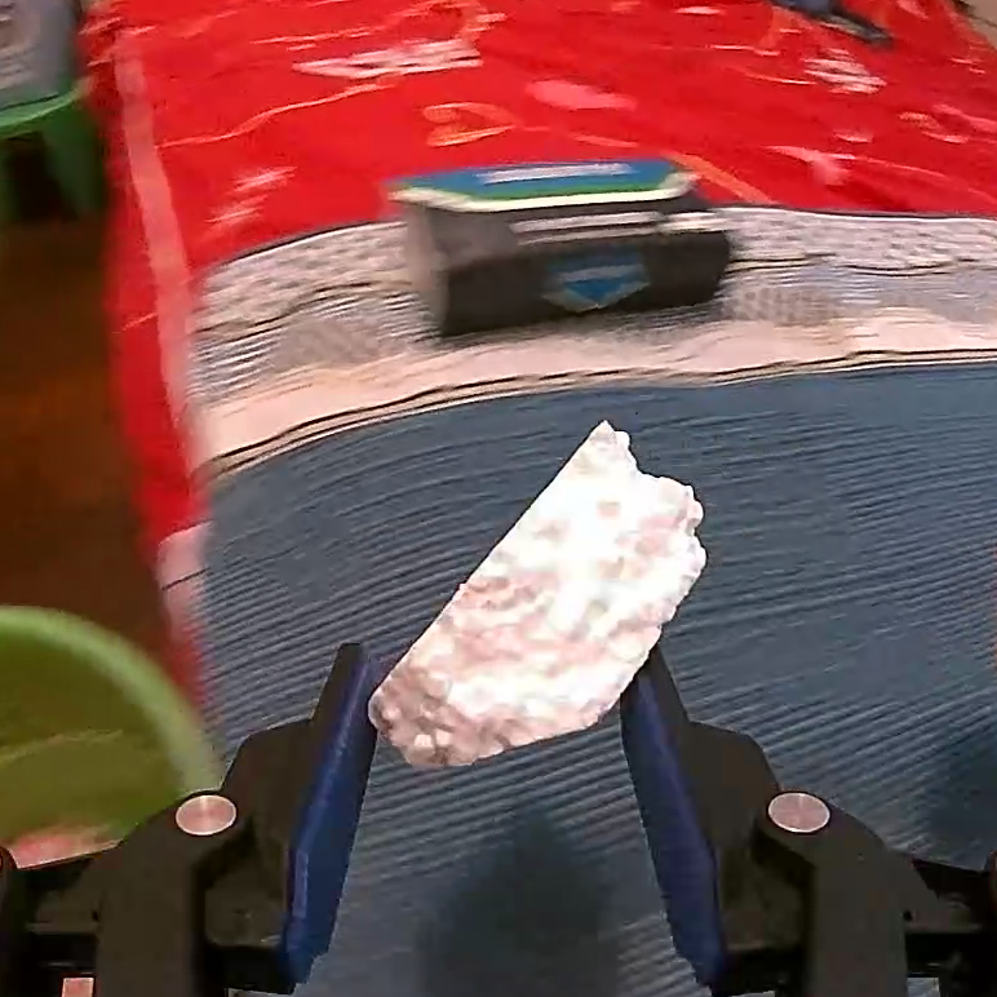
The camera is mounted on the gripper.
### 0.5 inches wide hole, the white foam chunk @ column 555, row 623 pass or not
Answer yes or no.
No.

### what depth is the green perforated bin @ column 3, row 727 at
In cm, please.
41.7 centimetres.

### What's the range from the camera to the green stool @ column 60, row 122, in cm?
131.0 centimetres.

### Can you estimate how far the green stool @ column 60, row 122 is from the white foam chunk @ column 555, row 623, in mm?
1643 millimetres.

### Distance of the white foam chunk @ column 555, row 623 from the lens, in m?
0.111 metres.

